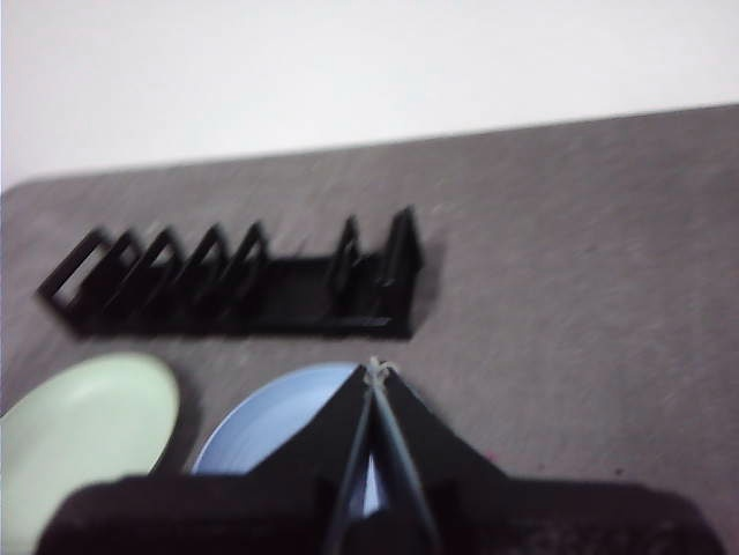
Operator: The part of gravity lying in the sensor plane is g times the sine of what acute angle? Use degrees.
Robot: 49
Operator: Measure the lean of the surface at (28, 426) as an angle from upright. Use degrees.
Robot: 58
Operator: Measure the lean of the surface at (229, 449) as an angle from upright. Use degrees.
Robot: 36
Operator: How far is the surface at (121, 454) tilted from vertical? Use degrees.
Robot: 88
